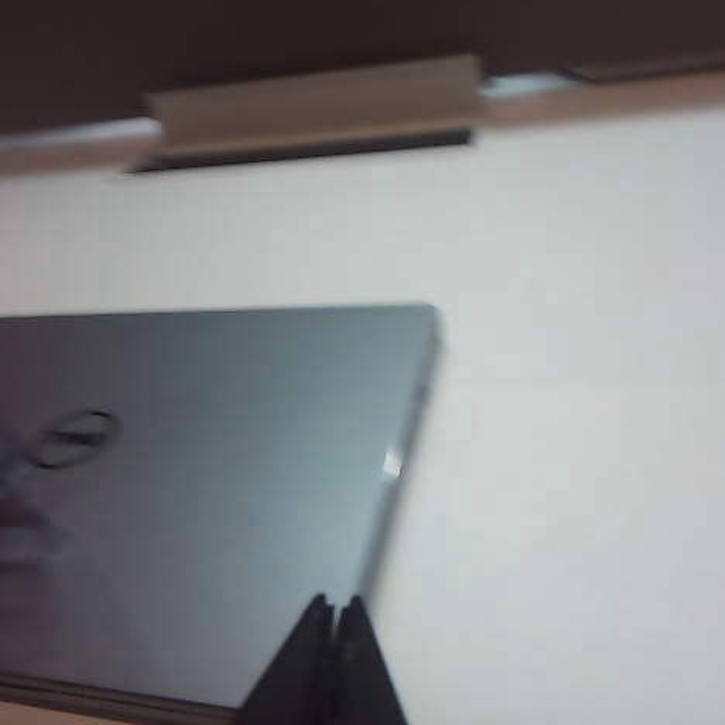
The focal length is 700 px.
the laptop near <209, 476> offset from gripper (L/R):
Left: 3.1 inches.
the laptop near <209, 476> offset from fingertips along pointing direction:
6.5 inches.
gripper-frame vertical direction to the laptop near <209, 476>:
Down.
